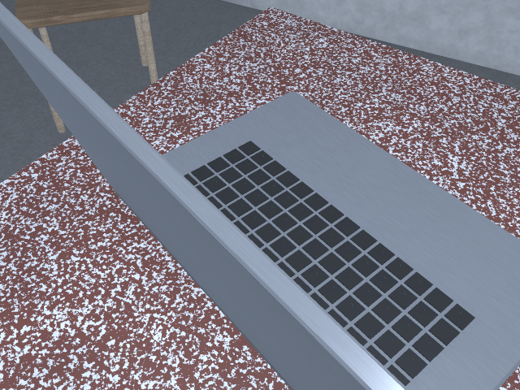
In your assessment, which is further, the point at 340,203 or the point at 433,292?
the point at 340,203

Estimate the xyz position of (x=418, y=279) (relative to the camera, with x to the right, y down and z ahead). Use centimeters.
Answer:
(12.5, 6.7, 40.4)

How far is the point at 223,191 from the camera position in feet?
1.539

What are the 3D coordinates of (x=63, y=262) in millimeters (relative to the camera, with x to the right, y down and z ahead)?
(-163, 56, 428)

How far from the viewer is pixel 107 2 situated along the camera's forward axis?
1742mm

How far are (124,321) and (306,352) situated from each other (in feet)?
0.801

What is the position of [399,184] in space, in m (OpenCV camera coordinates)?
(0.130, -0.009, 0.479)

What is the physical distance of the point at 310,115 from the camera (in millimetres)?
551

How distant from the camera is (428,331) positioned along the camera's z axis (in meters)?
0.373

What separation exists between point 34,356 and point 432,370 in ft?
0.922

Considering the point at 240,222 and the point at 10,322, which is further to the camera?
the point at 240,222

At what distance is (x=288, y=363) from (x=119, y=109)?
1.326 feet

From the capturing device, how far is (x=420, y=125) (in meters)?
0.561

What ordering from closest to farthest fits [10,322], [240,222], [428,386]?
[428,386], [10,322], [240,222]

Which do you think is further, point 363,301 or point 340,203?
point 340,203

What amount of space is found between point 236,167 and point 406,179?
16.1 centimetres

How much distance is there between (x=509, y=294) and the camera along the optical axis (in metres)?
0.396

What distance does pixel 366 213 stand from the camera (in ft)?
1.488

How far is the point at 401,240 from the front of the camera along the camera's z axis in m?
0.432

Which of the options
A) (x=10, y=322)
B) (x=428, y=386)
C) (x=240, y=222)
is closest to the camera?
(x=428, y=386)

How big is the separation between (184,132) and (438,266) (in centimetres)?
28.8

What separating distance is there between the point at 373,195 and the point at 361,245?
6.3cm

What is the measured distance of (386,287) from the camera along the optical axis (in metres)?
0.398
